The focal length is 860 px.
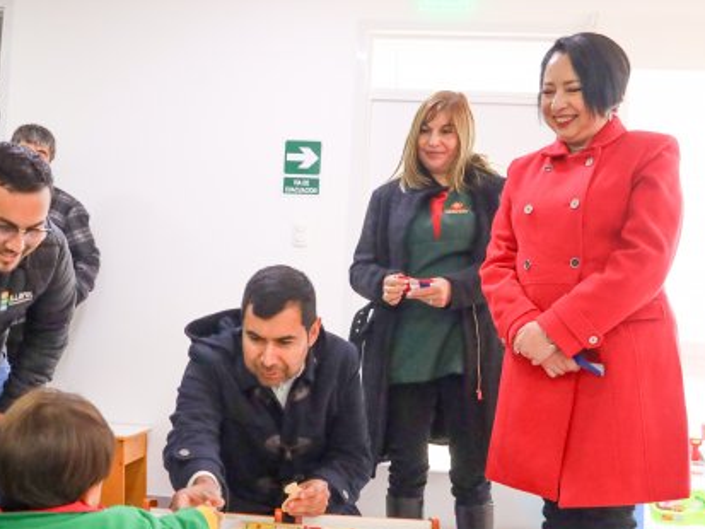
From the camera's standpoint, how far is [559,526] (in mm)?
1858

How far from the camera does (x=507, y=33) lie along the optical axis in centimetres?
425

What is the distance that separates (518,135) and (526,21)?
56 centimetres

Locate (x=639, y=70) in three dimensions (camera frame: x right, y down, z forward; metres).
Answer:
(1.37, -0.92, 4.22)

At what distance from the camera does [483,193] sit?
2574mm

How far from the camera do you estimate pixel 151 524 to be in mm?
1205

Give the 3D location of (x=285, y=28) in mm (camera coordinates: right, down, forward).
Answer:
(-334, -1172, 4290)

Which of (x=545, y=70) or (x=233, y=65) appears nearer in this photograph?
(x=545, y=70)

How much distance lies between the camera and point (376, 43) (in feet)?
14.3

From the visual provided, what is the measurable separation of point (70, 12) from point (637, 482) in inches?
147

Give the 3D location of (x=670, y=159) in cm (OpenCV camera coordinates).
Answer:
(67, -22, 186)

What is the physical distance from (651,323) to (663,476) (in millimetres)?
314

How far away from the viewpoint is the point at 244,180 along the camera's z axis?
4243mm

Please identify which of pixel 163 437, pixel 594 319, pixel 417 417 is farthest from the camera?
pixel 163 437

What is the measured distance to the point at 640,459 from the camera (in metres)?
1.74

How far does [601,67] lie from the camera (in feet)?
6.16

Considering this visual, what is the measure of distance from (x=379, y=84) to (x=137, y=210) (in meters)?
1.37

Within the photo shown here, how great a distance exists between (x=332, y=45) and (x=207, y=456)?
9.47 feet

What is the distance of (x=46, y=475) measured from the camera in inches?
45.6

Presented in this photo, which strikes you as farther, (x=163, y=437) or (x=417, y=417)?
(x=163, y=437)

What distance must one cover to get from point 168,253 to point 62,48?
1194 mm

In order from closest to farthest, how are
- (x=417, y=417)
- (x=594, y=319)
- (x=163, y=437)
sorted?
(x=594, y=319), (x=417, y=417), (x=163, y=437)

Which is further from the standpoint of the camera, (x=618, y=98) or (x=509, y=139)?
(x=509, y=139)
